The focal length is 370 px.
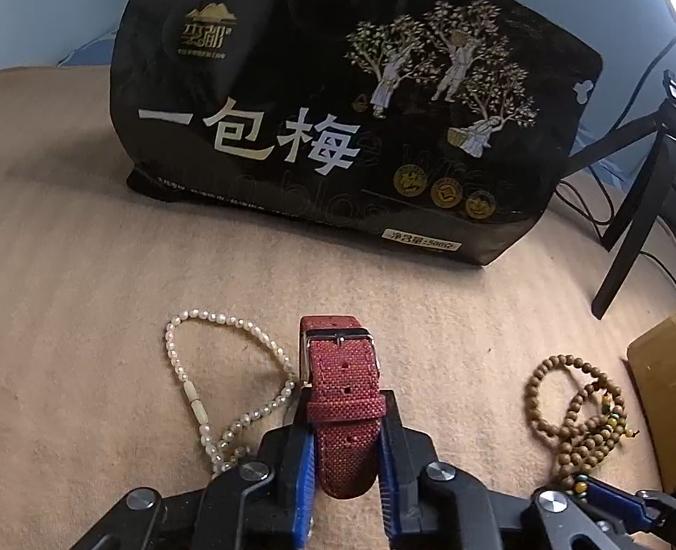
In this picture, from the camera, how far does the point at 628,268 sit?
0.23 meters

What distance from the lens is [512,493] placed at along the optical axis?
0.13 meters

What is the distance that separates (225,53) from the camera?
14.2 cm

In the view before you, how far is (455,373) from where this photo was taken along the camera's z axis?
16.8 cm

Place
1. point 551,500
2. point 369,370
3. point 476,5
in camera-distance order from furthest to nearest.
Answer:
point 476,5 → point 369,370 → point 551,500

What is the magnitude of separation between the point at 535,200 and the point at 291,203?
0.13m

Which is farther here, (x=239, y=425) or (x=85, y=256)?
(x=85, y=256)

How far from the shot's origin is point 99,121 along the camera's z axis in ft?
0.73

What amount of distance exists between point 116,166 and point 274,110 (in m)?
0.12

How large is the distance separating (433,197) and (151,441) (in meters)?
0.17

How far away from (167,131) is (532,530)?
206 millimetres

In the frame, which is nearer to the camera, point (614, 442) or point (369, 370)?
point (369, 370)

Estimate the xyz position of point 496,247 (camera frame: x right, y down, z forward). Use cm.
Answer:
(9.4, -1.8, 20.6)

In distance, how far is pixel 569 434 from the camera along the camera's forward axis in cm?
15.5

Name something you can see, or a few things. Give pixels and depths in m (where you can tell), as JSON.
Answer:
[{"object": "tan blanket", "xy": [42, 300], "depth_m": 0.133}, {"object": "black snack bag", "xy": [343, 126], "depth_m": 0.166}, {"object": "pearl necklace", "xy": [216, 390]}, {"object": "red watch", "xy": [344, 408], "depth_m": 0.094}]

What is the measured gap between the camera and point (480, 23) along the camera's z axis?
12.7cm

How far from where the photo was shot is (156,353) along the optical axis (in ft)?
0.45

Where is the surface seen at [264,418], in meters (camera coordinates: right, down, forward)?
(-0.029, 0.055, 0.134)
